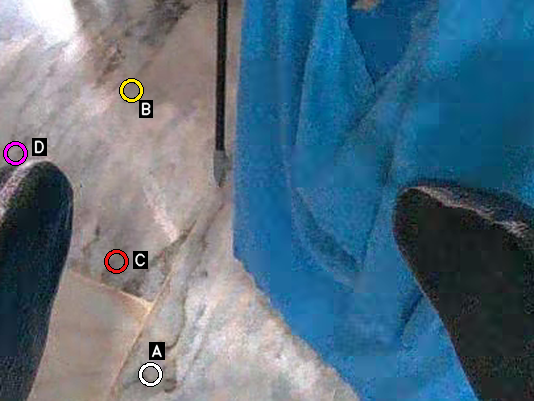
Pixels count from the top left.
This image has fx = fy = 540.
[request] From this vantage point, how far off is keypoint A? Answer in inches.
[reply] 30.3
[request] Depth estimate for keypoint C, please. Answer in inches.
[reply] 34.4
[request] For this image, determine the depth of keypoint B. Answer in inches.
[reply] 44.6
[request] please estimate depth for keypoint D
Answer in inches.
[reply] 38.9
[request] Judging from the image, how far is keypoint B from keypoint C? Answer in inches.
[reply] 17.0
